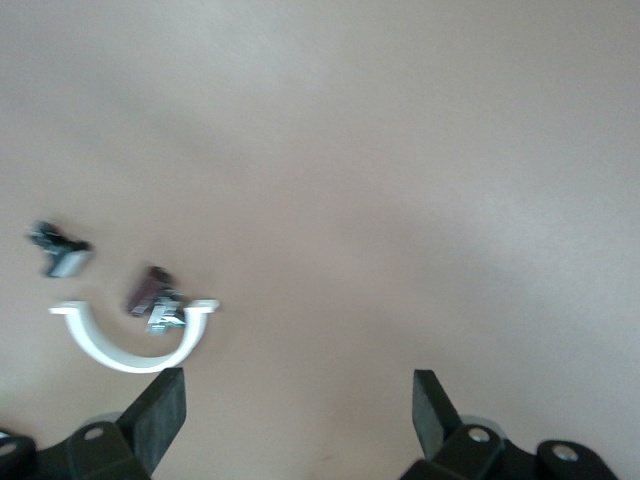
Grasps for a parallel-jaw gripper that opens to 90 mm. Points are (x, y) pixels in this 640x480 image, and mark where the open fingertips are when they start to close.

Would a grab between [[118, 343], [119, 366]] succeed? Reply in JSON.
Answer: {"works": true}

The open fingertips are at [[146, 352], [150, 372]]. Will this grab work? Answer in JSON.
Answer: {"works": true}

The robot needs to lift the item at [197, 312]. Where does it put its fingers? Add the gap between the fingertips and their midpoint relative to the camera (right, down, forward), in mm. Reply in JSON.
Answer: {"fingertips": [[140, 379], [155, 343]], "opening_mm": 61, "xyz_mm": [-228, 153, 501]}

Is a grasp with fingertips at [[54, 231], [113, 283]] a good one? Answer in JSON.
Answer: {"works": false, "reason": "slips"}

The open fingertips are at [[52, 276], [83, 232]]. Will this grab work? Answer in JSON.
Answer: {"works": true}

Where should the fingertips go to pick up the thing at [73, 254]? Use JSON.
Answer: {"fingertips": [[26, 238], [96, 252]]}

